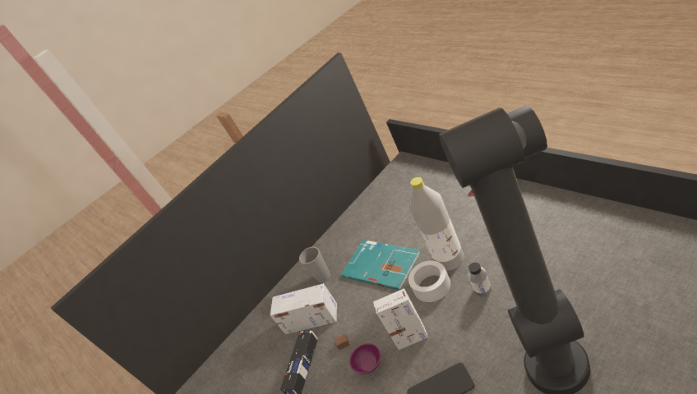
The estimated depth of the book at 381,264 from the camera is 5.3 feet.
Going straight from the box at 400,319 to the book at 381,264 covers 1.0 feet.
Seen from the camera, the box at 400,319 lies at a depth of 4.4 feet.
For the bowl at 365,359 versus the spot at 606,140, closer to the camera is the bowl at 365,359.
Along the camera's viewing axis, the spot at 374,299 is 5.1 feet out.
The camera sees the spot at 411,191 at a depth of 6.0 feet.
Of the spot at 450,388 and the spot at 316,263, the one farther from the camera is the spot at 316,263.
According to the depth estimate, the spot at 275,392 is 4.8 feet from the camera.
